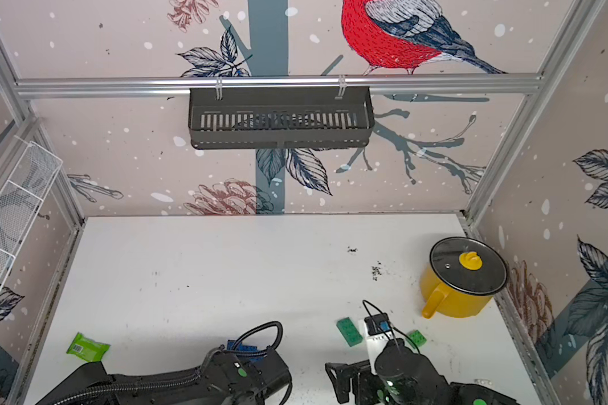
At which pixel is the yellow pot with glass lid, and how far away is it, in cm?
(462, 275), 95.8 cm
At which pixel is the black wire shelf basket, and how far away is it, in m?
(221, 118), 0.954 m
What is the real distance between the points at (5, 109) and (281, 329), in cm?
80.6
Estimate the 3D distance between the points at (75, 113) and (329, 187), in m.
0.705
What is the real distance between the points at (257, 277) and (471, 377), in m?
0.547
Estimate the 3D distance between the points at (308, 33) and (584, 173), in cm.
62.2
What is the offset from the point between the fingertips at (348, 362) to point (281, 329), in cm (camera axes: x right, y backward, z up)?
-12.4, 0.9, 6.3
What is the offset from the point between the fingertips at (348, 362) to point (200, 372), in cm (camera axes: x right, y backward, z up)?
-25.0, 19.1, 3.7
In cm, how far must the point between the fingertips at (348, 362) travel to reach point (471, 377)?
35.8
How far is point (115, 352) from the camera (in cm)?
95.6
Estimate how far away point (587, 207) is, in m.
0.798
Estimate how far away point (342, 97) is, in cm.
94.3
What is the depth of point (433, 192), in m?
1.206
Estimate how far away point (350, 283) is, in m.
1.087
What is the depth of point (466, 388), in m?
0.570
